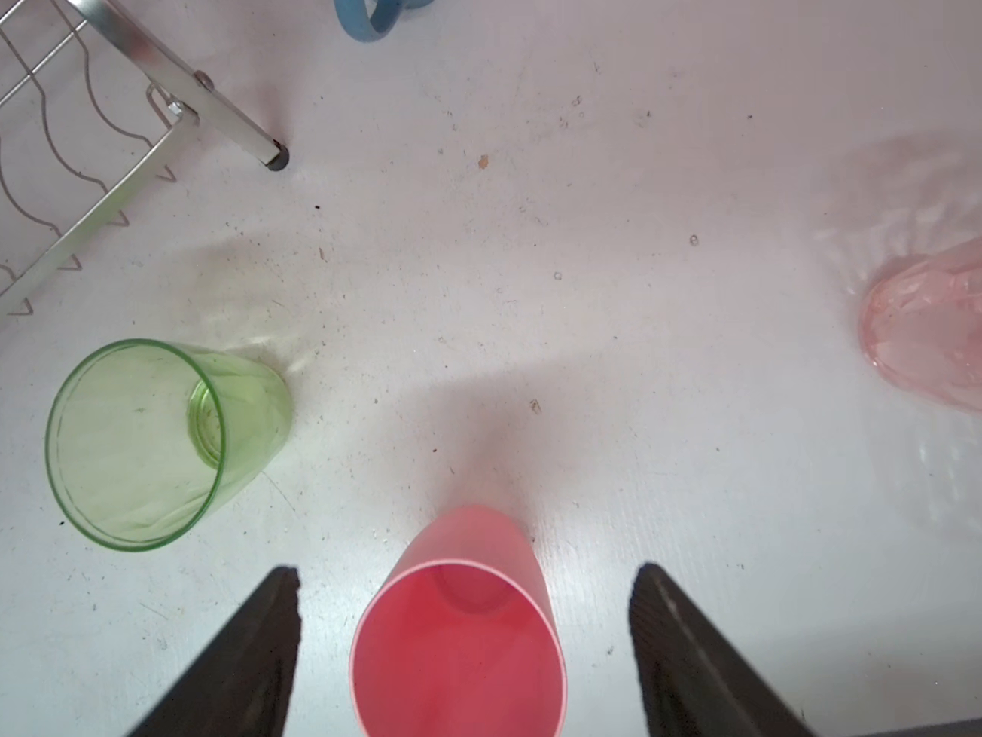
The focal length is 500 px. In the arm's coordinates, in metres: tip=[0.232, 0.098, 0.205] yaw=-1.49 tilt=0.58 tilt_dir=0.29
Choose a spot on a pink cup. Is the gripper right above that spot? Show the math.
Pink cup: pixel (459, 668)
Going straight down, the gripper lands at: (496, 435)
Error right in the picture ≈ -0.016 m
Error up in the picture ≈ -0.094 m
Picture right, in the arm's axes = (cos(yaw), sin(yaw)) = (cos(-1.49), sin(-1.49)) = (0.081, -0.997)
Picture up, in the arm's axes = (-sin(yaw), cos(yaw)) = (0.997, 0.081)
Move = error right × picture right + error up × picture up = -0.016 × (0.081, -0.997) + (-0.094) × (0.997, 0.081) = (-0.095, 0.008) m
New position = tip + move = (0.232, 0.098) + (-0.095, 0.008) = (0.137, 0.106) m
Distance to move = √((-0.095)² + 0.008²) = 0.095 m
Lined up (within 0.02 m)? 0.095 ≥ 0.02, so no
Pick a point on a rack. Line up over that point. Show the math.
Rack: pixel (137, 47)
Going straight down, the gripper lands at: (496, 435)
Error right in the picture ≈ -0.134 m
Error up in the picture ≈ 0.155 m
Picture right, in the arm's axes = (cos(yaw), sin(yaw)) = (cos(-1.49), sin(-1.49)) = (0.081, -0.997)
Picture up, in the arm's axes = (-sin(yaw), cos(yaw)) = (0.997, 0.081)
Move = error right × picture right + error up × picture up = -0.134 × (0.081, -0.997) + 0.155 × (0.997, 0.081) = (0.144, 0.146) m
New position = tip + move = (0.232, 0.098) + (0.144, 0.146) = (0.376, 0.244) m
Distance to move = √(0.144² + 0.146²) = 0.205 m
Lined up already (within 0.02 m)? 0.205 ≥ 0.02, so no
